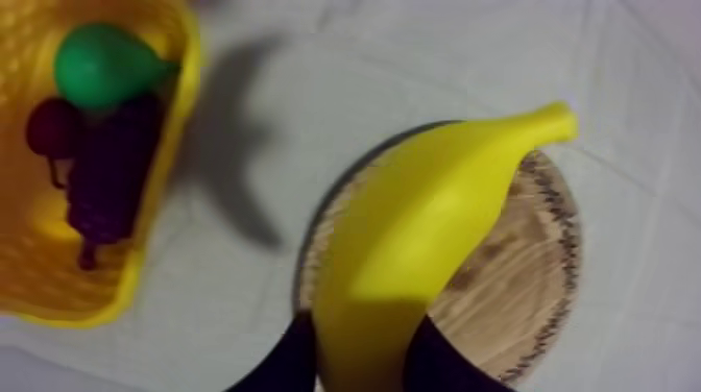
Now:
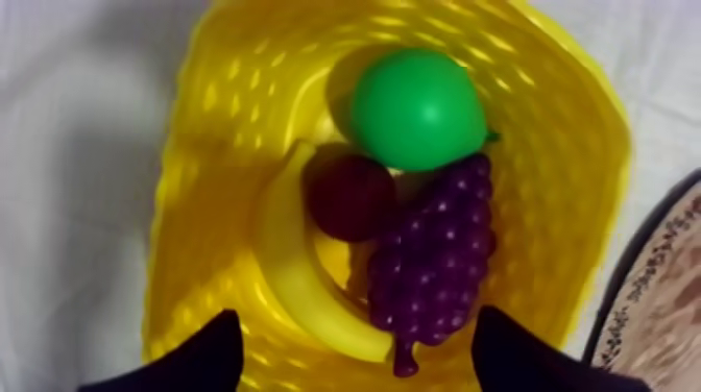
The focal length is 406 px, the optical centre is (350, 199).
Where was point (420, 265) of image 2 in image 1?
[84, 183]
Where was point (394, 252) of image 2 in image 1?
[73, 174]
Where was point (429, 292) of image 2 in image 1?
[87, 204]
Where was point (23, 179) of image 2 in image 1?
out of view
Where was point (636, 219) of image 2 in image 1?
[325, 180]
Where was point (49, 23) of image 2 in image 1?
out of view
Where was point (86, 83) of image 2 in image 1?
out of view
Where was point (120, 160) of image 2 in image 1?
out of view
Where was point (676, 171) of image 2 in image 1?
[378, 138]
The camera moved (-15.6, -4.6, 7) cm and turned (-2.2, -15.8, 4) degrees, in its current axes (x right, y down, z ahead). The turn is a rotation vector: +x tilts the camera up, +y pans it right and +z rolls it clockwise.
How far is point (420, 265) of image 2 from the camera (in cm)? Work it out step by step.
Same point in image 1: (84, 183)
Lens distortion: too large to triangulate
Depth by eye ≈ 21.6 cm
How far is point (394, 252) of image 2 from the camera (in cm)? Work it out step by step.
Same point in image 1: (73, 174)
Lens distortion: too large to triangulate
Depth by eye ≈ 22.3 cm
